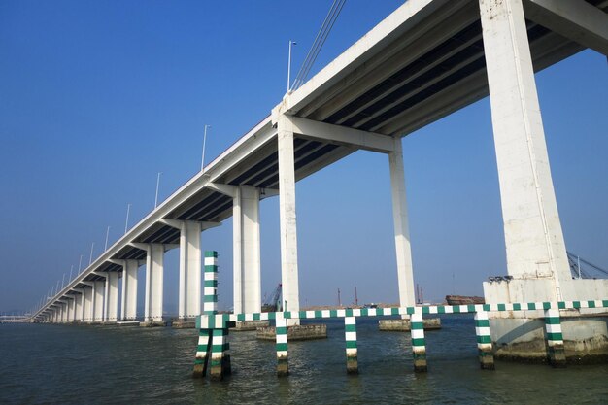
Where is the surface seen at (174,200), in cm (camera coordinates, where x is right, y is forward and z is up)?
(-1682, 5747, 25)

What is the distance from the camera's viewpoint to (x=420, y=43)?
2450 centimetres

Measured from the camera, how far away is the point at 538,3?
1800cm

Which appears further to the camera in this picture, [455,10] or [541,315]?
[455,10]

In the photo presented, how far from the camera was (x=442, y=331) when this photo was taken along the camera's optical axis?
31.7 metres

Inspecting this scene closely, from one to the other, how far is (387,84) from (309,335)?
1678 centimetres

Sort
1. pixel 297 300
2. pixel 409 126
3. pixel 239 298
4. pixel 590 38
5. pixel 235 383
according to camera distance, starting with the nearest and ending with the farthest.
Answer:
pixel 235 383 < pixel 590 38 < pixel 297 300 < pixel 409 126 < pixel 239 298

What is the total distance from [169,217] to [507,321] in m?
56.6

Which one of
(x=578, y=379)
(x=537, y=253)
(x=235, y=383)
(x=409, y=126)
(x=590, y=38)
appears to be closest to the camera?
(x=578, y=379)

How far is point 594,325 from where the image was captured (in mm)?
11797

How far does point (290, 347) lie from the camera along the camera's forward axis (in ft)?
73.6

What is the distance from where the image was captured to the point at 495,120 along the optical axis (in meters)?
16.5

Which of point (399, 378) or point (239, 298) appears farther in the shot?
point (239, 298)

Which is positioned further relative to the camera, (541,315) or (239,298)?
(239,298)

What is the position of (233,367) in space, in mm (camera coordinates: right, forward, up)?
(-2367, 14891, -5551)

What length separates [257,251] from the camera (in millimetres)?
47469

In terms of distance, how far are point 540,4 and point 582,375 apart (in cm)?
1474

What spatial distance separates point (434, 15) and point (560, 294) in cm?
1497

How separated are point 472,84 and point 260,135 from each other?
16.7 meters

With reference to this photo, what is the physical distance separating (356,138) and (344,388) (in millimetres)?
27013

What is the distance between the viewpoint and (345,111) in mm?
32438

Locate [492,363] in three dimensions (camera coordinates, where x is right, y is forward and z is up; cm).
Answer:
(494, 1159, -422)

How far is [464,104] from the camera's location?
31.1 meters
